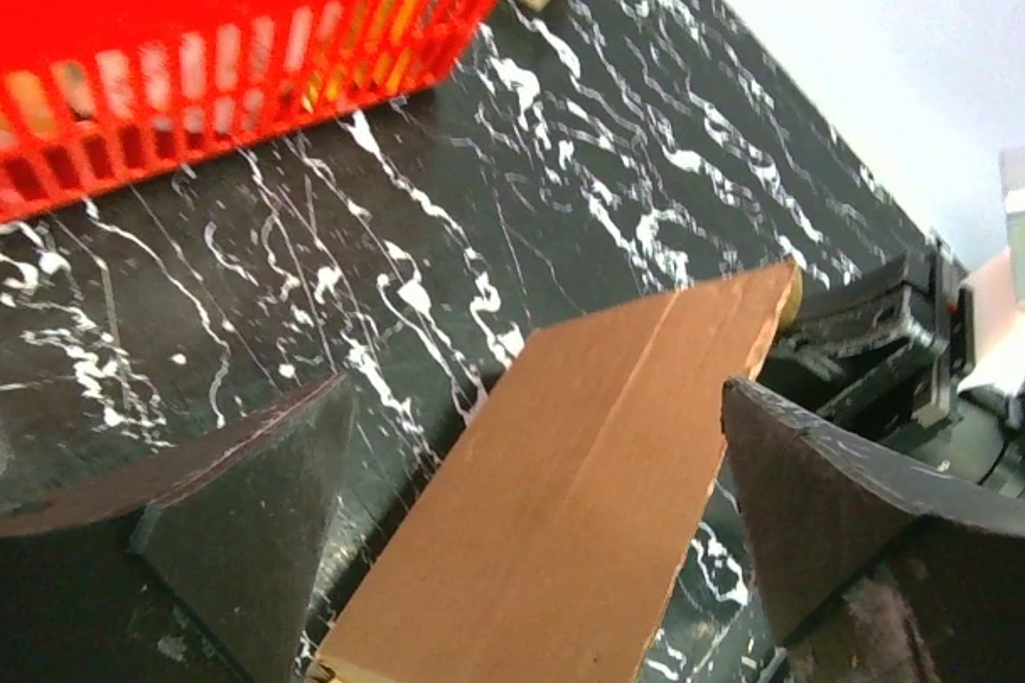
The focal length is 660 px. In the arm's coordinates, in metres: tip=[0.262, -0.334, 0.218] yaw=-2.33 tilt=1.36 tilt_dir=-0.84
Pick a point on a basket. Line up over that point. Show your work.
Basket: pixel (181, 31)
Going straight down, the gripper lands at: (377, 523)
Offset right in the picture ≈ -0.116 m
Offset up in the picture ≈ 0.154 m
Picture right, in the arm's axes = (cos(yaw), sin(yaw)) = (cos(-2.33), sin(-2.33)) = (-0.688, -0.725)
Picture up, in the arm's axes = (-sin(yaw), cos(yaw)) = (0.725, -0.688)
Move = offset right * picture right + offset up * picture up = -0.116 * (-0.688, -0.725) + 0.154 * (0.725, -0.688) = (0.191, -0.022) m
New position = tip + move = (0.262, -0.334) + (0.191, -0.022) = (0.453, -0.356) m
Length of the move = sqrt(0.191^2 + (-0.022)^2) = 0.192 m
Lined up before moving (within 0.02 m)? 0.192 >= 0.02, so no
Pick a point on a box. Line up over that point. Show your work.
Box: pixel (518, 591)
Going straight down, the gripper lands at: (377, 523)
Offset right in the picture ≈ 0.022 m
Offset up in the picture ≈ -0.037 m
Picture right, in the arm's axes = (cos(yaw), sin(yaw)) = (cos(-2.33), sin(-2.33)) = (-0.688, -0.725)
Picture up, in the arm's axes = (-sin(yaw), cos(yaw)) = (0.725, -0.688)
Move = offset right * picture right + offset up * picture up = 0.022 * (-0.688, -0.725) + (-0.037) * (0.725, -0.688) = (-0.042, 0.010) m
New position = tip + move = (0.262, -0.334) + (-0.042, 0.010) = (0.220, -0.324) m
Length of the move = sqrt((-0.042)^2 + 0.010^2) = 0.043 m
Lined up before moving (within 0.02 m)? 0.043 >= 0.02, so no
